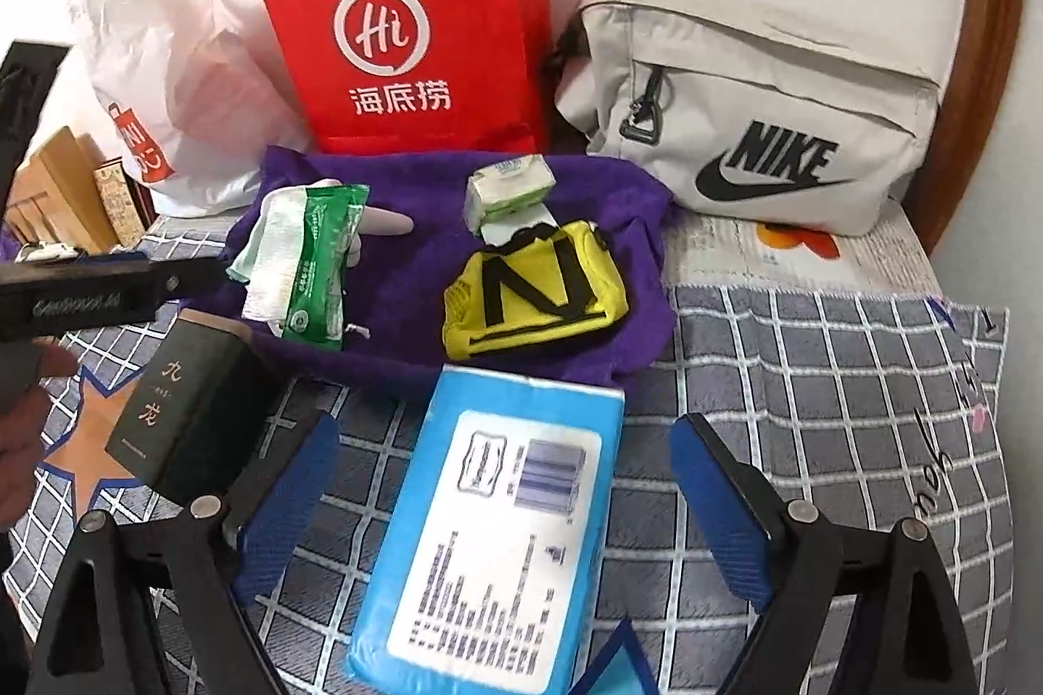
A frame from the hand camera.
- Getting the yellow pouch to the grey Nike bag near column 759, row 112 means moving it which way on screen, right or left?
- Right.
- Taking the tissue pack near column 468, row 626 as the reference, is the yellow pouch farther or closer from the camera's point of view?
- Farther.
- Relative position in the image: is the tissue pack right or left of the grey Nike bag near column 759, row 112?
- Left.
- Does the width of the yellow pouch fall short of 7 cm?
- Nope.
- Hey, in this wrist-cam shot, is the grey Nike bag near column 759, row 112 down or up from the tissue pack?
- Up.
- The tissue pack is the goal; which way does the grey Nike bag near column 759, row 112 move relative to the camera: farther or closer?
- Closer.
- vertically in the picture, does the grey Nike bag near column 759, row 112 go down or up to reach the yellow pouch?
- Down.
